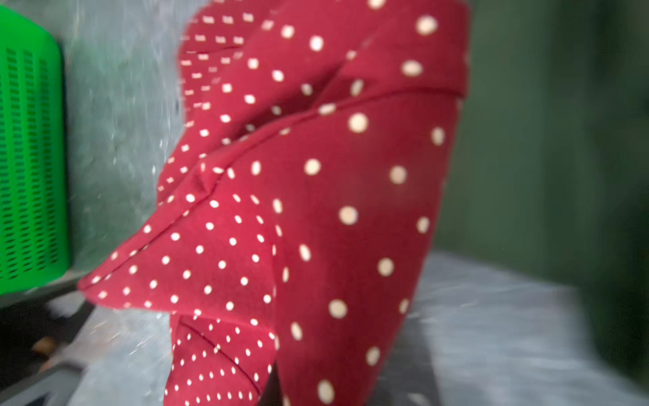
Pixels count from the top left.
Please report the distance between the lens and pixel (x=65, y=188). 0.300 m
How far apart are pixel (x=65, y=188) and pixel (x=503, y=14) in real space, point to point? 0.458 m
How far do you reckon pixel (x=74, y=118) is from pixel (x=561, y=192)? 0.444 m
